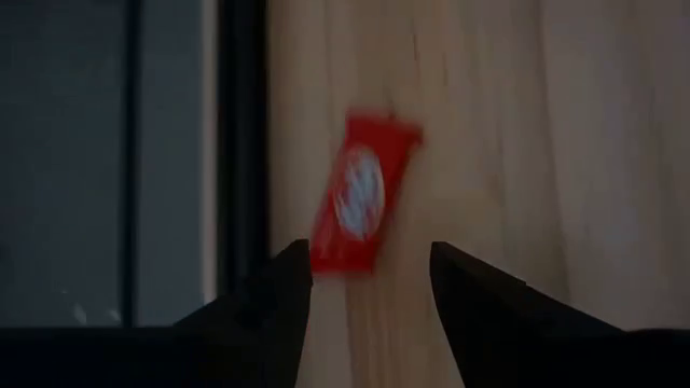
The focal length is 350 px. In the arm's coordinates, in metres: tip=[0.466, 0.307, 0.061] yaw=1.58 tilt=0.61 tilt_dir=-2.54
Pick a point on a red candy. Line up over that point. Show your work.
Red candy: pixel (372, 157)
Spot straight below the gripper: (408, 255)
Offset right in the picture ≈ -0.012 m
Offset up in the picture ≈ 0.040 m
Picture right, in the arm's axes = (cos(yaw), sin(yaw)) = (cos(1.58), sin(1.58)) = (-0.009, 1.000)
Picture up, in the arm's axes = (-sin(yaw), cos(yaw)) = (-1.000, -0.009)
Move = offset right × picture right + offset up × picture up = -0.012 × (-0.009, 1.000) + 0.040 × (-1.000, -0.009) = (-0.040, -0.012) m
Goal = tip + move = (0.466, 0.307) + (-0.040, -0.012) = (0.426, 0.295) m
Distance to move = √((-0.040)² + (-0.012)²) = 0.042 m
Lined up before moving (within 0.02 m)? 0.042 ≥ 0.02, so no
